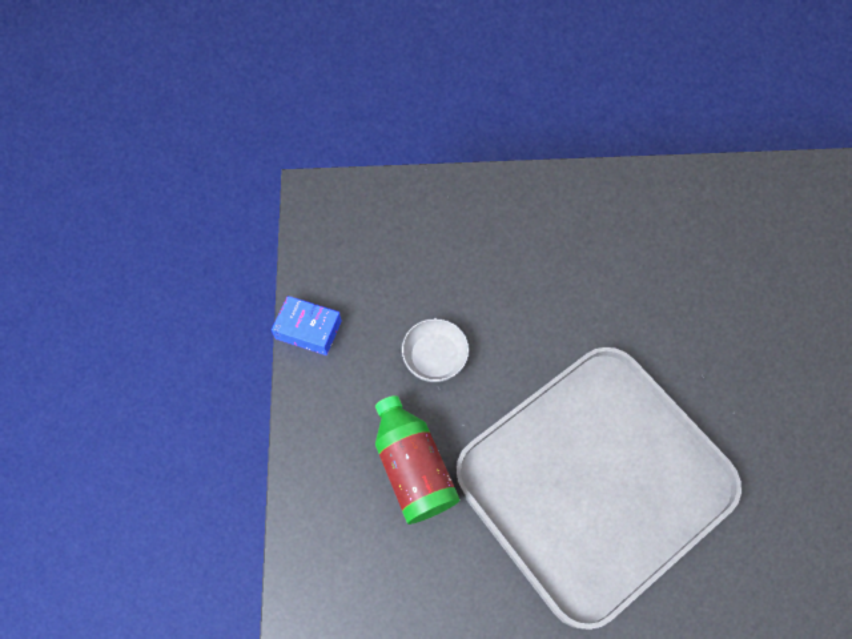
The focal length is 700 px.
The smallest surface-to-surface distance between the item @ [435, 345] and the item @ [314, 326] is 9 cm.
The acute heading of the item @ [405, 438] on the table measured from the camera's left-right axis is 67 deg.
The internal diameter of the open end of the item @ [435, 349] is 8 cm.
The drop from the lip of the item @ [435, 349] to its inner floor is 2 cm.
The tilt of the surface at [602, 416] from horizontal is 0 deg.
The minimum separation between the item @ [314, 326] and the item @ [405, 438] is 10 cm.
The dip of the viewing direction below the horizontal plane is 66 deg.
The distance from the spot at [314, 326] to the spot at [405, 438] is 20 cm.
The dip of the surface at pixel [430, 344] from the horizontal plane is 0 deg.
